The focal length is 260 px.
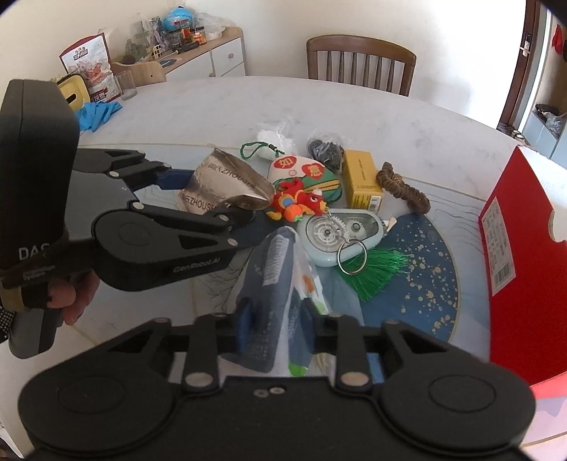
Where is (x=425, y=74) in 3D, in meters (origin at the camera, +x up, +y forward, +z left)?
(0.738, 0.852, -0.644)

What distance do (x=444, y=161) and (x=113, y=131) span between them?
2.015 ft

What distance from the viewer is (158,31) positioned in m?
0.790

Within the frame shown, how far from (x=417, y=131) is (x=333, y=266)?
0.989ft

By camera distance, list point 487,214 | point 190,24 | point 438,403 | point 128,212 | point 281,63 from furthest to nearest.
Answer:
1. point 281,63
2. point 190,24
3. point 487,214
4. point 128,212
5. point 438,403

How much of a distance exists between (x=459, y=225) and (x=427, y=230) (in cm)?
4.9

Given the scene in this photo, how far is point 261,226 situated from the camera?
0.231 m

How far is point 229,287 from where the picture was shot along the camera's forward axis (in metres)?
0.219

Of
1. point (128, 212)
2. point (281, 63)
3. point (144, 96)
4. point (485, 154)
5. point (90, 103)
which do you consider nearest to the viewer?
point (128, 212)

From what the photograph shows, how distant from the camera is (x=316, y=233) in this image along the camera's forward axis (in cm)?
21.6

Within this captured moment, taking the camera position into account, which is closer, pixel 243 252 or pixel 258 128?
pixel 243 252

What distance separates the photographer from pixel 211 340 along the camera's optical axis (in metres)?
0.075

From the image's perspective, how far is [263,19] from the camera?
861 mm

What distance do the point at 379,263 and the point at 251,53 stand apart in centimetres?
123.7

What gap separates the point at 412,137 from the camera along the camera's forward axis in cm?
34.7

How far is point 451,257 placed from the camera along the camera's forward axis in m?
0.221

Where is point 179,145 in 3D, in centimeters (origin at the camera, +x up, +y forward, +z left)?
(14.8, 36.4, 15.1)

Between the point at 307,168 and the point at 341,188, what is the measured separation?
41 millimetres

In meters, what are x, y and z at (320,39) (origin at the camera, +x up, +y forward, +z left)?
(0.801, 0.808, -0.165)

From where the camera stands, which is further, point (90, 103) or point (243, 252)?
point (90, 103)

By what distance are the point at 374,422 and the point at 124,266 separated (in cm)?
10.1

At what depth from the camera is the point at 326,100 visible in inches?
16.74

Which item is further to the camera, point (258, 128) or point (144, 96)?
point (144, 96)
